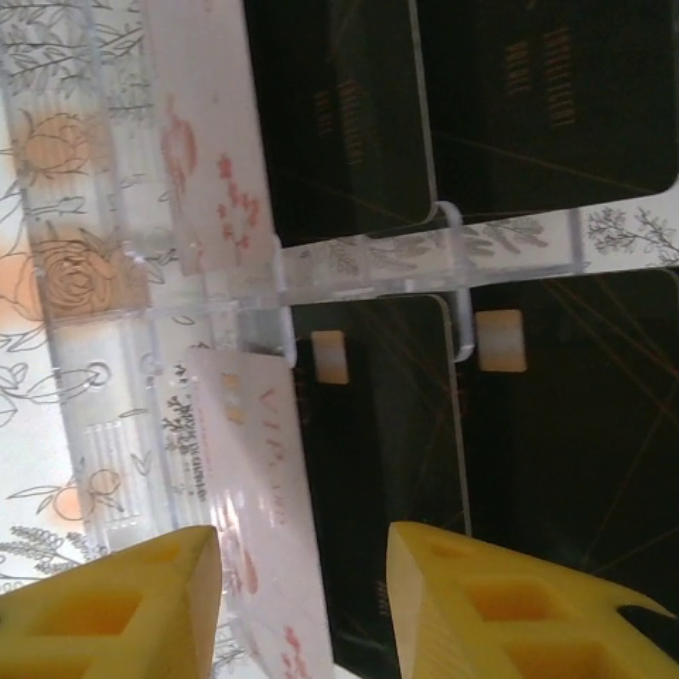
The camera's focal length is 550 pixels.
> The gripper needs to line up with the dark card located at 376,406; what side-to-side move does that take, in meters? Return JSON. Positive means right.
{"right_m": 0.014}
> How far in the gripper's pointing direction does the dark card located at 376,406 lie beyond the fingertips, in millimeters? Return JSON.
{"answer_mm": 20}
